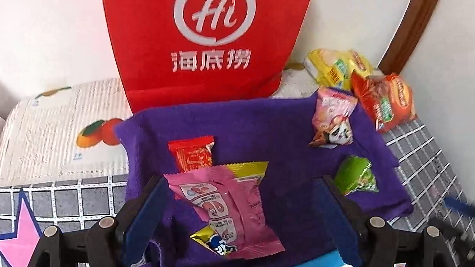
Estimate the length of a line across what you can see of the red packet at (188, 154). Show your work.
Real span ~ 4.3 cm
Endpoints: (174, 156), (211, 152)
Span in the image = sqrt((211 - 174)**2 + (156 - 152)**2) = 37 px
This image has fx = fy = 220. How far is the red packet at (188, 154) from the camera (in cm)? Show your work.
Distance from the camera = focal length * real span / span in the image = 220 * 4.3 / 37 = 25.6 cm
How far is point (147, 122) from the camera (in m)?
0.249
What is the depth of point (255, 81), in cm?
29.9
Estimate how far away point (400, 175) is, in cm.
28.8
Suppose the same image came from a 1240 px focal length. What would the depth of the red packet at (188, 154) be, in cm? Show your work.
Distance from the camera = focal length * real span / span in the image = 1240 * 4.3 / 37 = 144.1 cm
